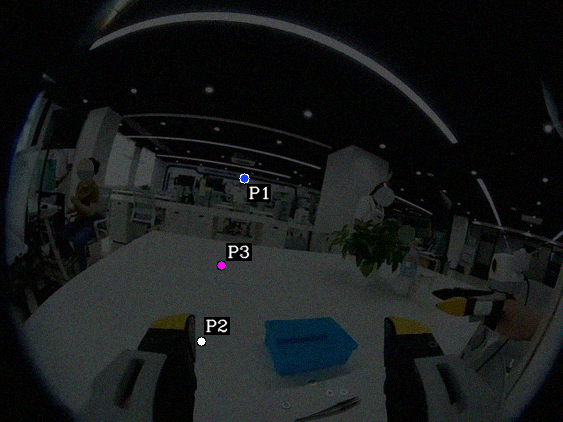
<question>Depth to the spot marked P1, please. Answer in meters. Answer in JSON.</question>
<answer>{"answer_m": 5.59}</answer>
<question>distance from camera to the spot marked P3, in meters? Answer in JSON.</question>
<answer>{"answer_m": 0.73}</answer>
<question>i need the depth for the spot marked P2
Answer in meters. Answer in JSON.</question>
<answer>{"answer_m": 0.29}</answer>
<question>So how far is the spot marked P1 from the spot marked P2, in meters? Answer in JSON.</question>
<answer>{"answer_m": 5.75}</answer>
